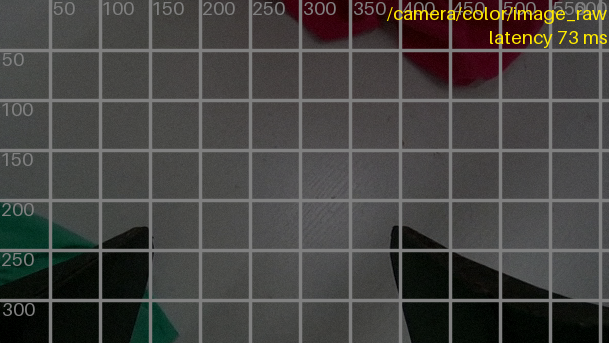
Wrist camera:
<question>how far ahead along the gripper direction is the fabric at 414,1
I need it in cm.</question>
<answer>25.1</answer>
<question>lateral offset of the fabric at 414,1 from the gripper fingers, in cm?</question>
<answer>right by 11.6</answer>
